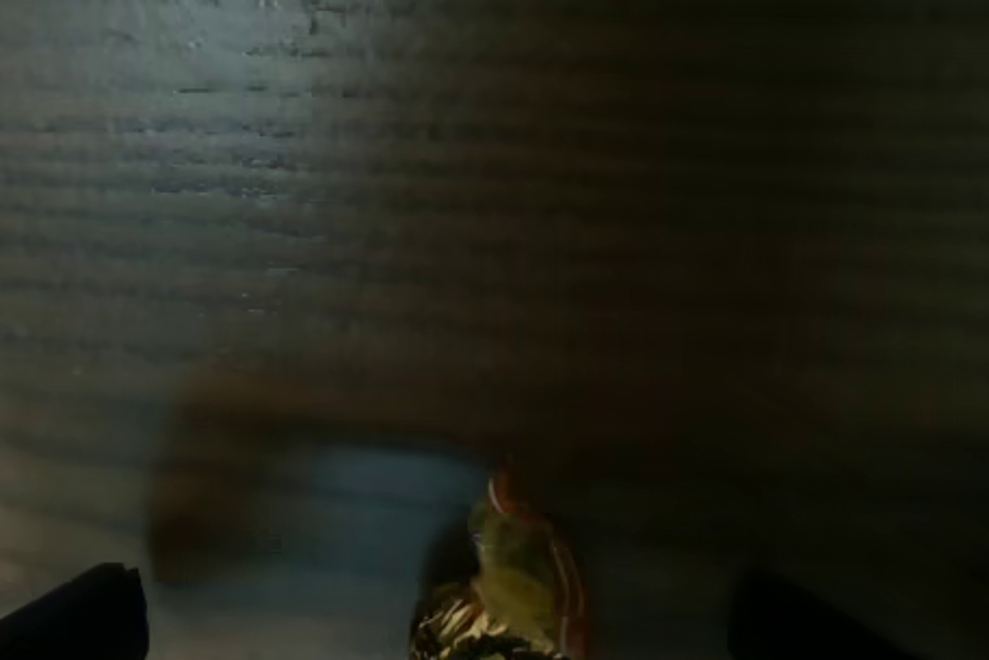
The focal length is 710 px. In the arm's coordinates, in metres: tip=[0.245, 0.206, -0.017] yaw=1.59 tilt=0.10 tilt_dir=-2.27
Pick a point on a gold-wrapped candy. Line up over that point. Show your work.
Gold-wrapped candy: pixel (496, 624)
Where the gripper would land: (448, 572)
Gap right in the image ~ 0.007 m
Gap up in the image ~ 0.005 m, ignoring height (the point only appears below the landing spot because of the viewpoint)
Image right, in the arm's axes = (cos(yaw), sin(yaw)) = (cos(1.59), sin(1.59)) = (-0.019, 1.000)
Image up, in the arm's axes = (-sin(yaw), cos(yaw)) = (-1.000, -0.019)
Move = gap right * image right + gap up * image up = 0.007 * (-0.019, 1.000) + 0.005 * (-1.000, -0.019) = (-0.005, 0.007) m
New position = tip + move = (0.245, 0.206) + (-0.005, 0.007) = (0.240, 0.213) m
Distance to move = sqrt((-0.005)**2 + 0.007**2) = 0.009 m
Lined up before the move (within 0.02 m)? 0.009 < 0.02, so yes
